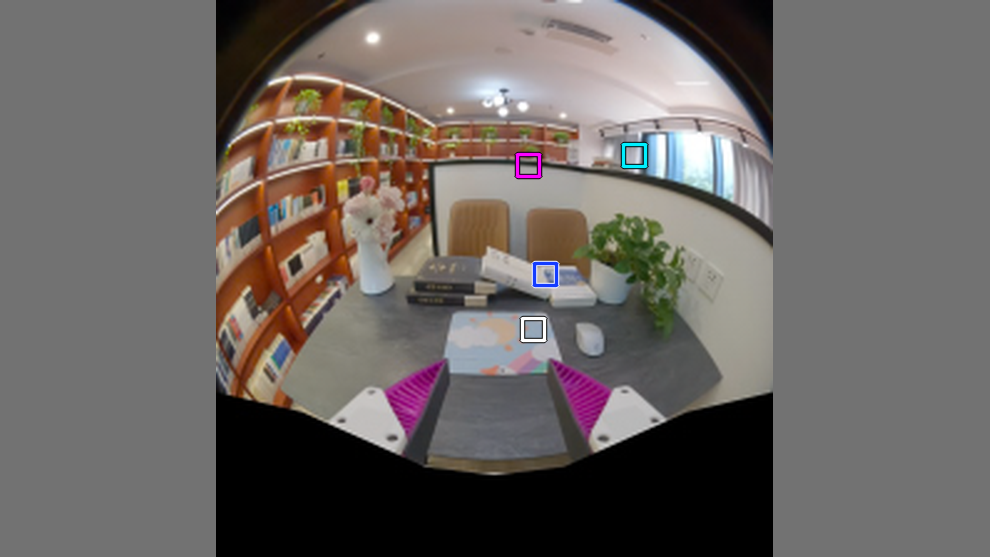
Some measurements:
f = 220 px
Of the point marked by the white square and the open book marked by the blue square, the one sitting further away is the open book marked by the blue square.
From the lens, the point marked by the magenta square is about 54.2 inches away.
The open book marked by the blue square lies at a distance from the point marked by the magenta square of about 40.3 inches.
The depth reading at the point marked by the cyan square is 104.9 inches.
